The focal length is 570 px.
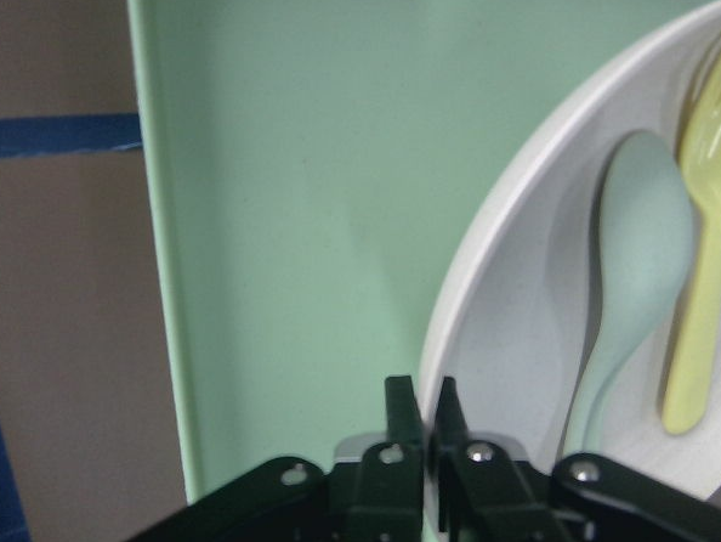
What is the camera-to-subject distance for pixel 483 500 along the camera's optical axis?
0.095 m

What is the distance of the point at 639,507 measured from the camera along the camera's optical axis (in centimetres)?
9.3

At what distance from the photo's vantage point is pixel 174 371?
7.39 inches

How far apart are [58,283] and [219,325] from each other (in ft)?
0.160

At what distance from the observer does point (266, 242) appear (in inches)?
7.49

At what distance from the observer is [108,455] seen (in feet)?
0.610

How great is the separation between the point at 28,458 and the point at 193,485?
0.052 meters

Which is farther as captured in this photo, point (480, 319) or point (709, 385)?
point (709, 385)

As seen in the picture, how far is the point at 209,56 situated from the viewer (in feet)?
0.547

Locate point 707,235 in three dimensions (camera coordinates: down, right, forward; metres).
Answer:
(-0.012, 0.118, 0.189)

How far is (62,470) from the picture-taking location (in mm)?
181

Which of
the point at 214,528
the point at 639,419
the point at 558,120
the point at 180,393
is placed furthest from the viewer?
the point at 639,419

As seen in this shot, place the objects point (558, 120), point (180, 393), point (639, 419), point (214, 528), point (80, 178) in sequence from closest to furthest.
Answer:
point (214, 528) < point (558, 120) < point (80, 178) < point (180, 393) < point (639, 419)

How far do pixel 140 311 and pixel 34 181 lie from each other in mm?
48

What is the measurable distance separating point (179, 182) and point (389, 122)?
0.238ft

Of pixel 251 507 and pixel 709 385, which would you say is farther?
pixel 709 385

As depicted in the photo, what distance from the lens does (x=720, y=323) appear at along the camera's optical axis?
221 mm

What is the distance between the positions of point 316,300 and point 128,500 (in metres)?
0.092

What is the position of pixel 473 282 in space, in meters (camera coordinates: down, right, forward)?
(0.003, 0.028, 0.140)

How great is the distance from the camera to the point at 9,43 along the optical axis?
0.151 metres

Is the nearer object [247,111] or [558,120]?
[558,120]

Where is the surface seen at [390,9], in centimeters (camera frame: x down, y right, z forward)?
(-8.5, 1.0, 18.4)

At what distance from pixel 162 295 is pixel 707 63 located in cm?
17.9
